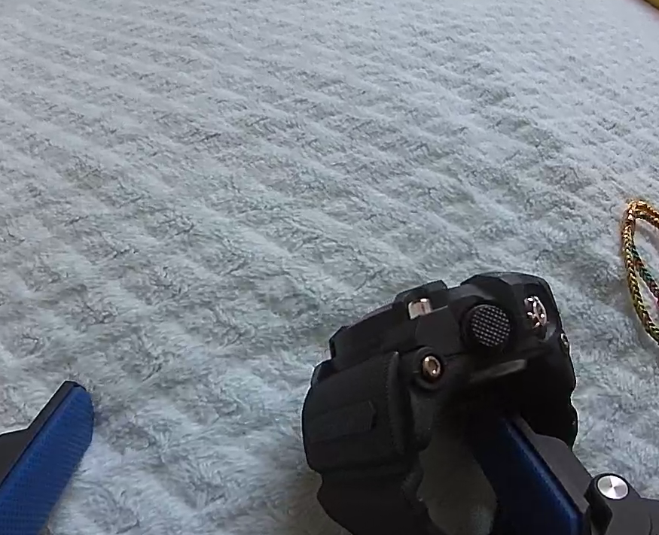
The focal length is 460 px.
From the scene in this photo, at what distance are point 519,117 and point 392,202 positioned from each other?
85 millimetres

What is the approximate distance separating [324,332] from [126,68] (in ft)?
0.515

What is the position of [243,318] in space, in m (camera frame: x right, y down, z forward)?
(-0.022, 0.014, 0.120)

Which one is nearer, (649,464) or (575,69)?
(649,464)

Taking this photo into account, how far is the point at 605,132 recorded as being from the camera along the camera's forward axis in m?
0.190

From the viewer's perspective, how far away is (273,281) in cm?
12.7

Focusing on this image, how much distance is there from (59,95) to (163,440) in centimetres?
16.2

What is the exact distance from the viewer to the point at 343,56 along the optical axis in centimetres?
19.9

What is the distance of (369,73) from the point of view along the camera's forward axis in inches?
7.54

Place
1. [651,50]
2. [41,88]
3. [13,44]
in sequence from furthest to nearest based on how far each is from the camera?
[651,50] > [13,44] > [41,88]

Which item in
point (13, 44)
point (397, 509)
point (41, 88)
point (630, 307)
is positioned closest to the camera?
point (397, 509)

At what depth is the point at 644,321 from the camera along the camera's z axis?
0.413 feet

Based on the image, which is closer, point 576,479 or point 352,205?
point 576,479

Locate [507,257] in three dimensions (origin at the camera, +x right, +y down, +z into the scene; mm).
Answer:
(57, -3, 139)

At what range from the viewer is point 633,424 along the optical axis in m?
0.109

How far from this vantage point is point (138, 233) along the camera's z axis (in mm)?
132

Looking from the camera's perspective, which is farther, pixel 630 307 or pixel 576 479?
pixel 630 307

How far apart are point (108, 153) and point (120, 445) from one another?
10.5cm

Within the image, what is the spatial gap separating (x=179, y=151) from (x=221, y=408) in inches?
3.69

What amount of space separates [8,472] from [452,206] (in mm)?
144

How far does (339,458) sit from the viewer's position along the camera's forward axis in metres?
0.075

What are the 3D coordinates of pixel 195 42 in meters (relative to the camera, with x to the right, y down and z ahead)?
(-0.063, -0.110, 0.200)

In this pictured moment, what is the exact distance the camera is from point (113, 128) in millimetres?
159
